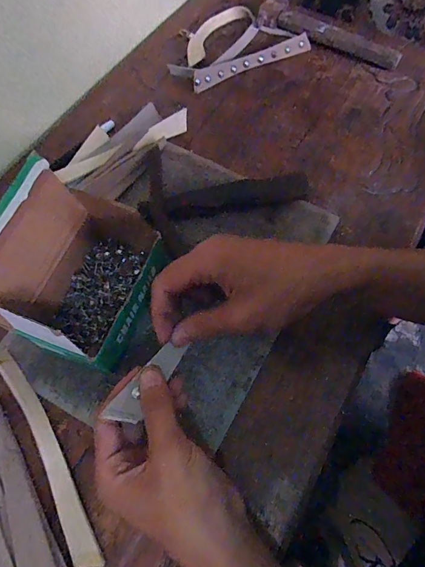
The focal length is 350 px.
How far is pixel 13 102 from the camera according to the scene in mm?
412

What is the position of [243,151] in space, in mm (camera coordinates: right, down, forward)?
(39, -160, 439)

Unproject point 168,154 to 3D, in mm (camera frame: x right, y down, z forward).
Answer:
(-50, -147, 418)

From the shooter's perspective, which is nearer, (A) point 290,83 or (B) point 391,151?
(B) point 391,151

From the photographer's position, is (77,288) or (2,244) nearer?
(2,244)

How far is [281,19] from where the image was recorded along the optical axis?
0.529 m

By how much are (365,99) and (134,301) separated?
0.414 m

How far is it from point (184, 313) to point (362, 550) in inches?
20.49

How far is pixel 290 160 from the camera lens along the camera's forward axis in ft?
1.421

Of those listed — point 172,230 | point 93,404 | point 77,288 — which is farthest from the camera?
point 172,230

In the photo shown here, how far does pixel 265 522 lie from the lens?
0.894 ft

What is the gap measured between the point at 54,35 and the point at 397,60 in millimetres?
435

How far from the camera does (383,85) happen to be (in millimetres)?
490

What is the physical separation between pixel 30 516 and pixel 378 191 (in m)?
0.463

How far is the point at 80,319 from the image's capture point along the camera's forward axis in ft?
1.038

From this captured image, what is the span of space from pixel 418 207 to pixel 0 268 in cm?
41.9

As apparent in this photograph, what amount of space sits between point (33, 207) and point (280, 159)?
11.24 inches

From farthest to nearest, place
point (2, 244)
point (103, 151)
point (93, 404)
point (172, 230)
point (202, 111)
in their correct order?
point (202, 111) → point (103, 151) → point (172, 230) → point (93, 404) → point (2, 244)

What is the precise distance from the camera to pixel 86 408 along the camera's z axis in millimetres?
296

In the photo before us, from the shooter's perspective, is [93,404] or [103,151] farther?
[103,151]

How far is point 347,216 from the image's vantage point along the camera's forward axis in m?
0.398

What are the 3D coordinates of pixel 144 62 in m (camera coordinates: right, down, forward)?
(-0.092, -0.303, 0.512)

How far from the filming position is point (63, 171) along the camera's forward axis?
0.381 meters
